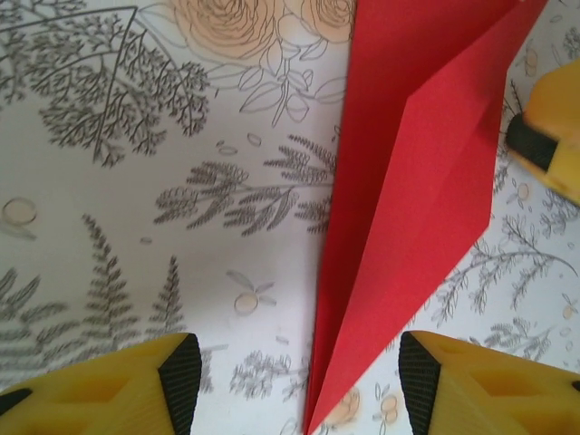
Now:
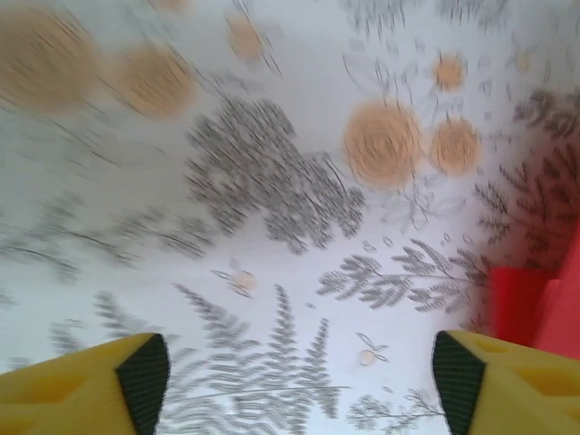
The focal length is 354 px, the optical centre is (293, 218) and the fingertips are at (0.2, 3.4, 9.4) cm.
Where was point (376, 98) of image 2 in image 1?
out of view
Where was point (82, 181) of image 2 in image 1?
out of view
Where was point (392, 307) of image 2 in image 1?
[273, 230]
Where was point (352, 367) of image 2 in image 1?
[226, 319]
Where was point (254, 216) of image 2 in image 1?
[20, 109]
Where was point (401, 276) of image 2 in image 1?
[280, 188]
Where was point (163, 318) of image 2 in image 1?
out of view
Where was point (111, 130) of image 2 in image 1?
out of view
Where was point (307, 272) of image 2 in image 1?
[132, 192]
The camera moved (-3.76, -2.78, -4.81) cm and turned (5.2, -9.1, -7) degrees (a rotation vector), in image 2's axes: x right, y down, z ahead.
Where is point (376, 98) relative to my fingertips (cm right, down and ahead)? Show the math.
Match in image 1: out of view, so can't triangulate
Depth by eye ~ 16.9 cm
Right of the camera = (x - centre x) * depth / focal length = (376 - 293) * 16.9 / 354 = 4.0 cm
Down from the camera = (y - centre y) * depth / focal length = (98 - 218) * 16.9 / 354 = -5.7 cm
Offset = (right, down, depth) - fingertips = (4.0, -5.7, 16.9) - (0.2, 3.4, 9.4) = (3.8, -9.1, 7.5) cm
If I closed now, would that point be between the fingertips? no
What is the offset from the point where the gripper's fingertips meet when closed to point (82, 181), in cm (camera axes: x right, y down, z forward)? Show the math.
Match in image 1: out of view, so can't triangulate
Depth by eye ~ 13.7 cm
Right of the camera = (x - centre x) * depth / focal length = (82 - 293) * 13.7 / 354 = -8.2 cm
Down from the camera = (y - centre y) * depth / focal length = (181 - 218) * 13.7 / 354 = -1.4 cm
Offset = (right, down, depth) - fingertips = (-8.2, -1.4, 13.7) - (0.2, 3.4, 9.4) = (-8.4, -4.8, 4.3) cm
If I closed now, would that point be between the fingertips? no
